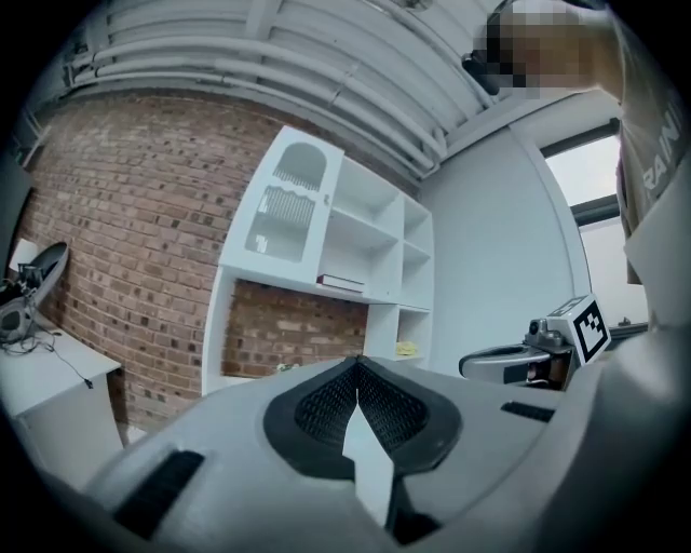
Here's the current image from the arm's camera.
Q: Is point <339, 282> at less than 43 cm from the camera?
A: no
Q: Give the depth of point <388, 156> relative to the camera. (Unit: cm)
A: 128.7 cm
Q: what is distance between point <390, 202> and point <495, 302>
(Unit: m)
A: 0.909 m
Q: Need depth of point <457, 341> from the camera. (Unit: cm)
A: 95.6 cm
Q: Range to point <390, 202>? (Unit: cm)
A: 92.8 cm
